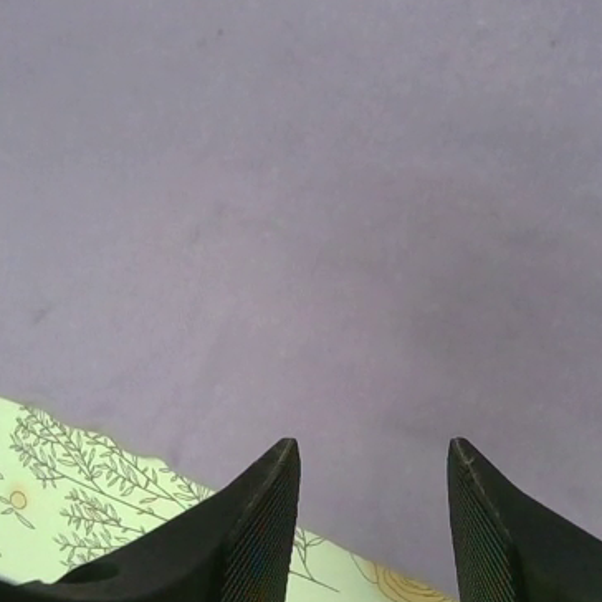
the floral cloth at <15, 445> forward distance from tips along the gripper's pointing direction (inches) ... 2.8
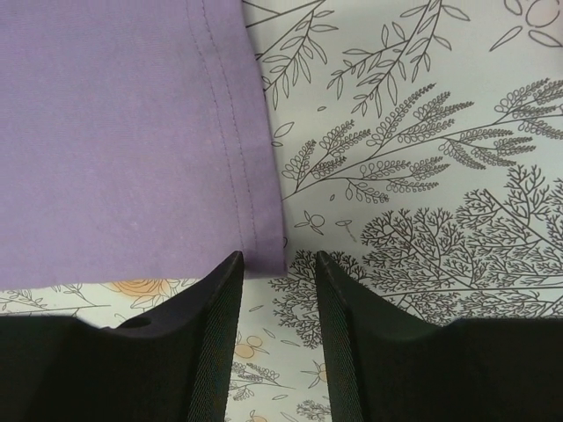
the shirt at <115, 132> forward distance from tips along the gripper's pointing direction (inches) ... 1.6
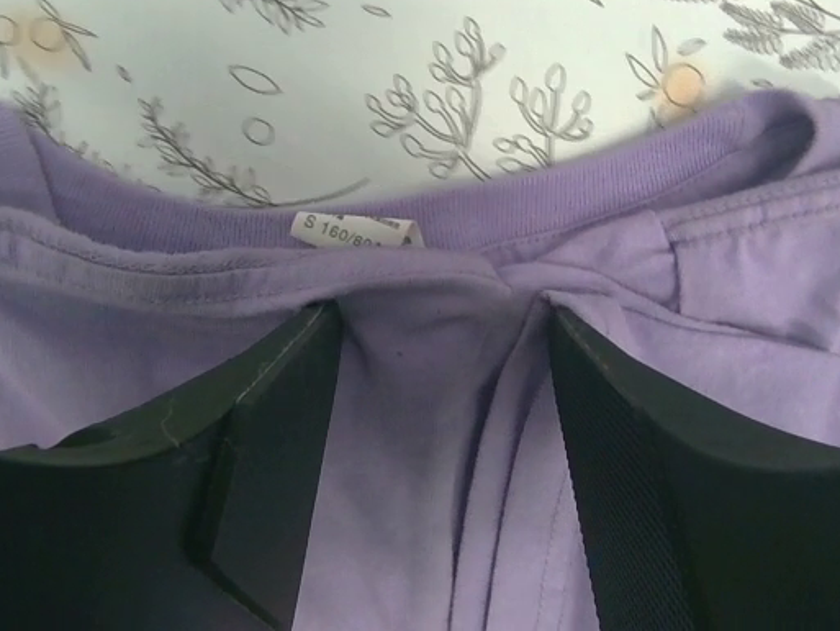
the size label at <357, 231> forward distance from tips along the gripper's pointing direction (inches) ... 0.6
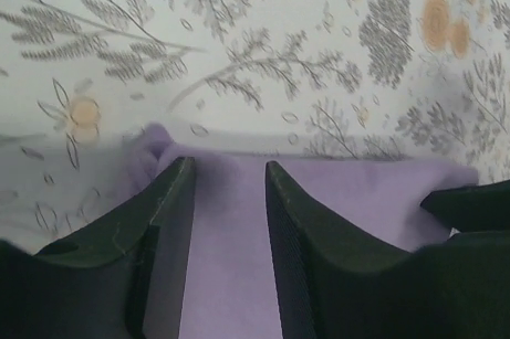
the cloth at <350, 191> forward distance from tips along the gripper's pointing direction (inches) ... 1.7
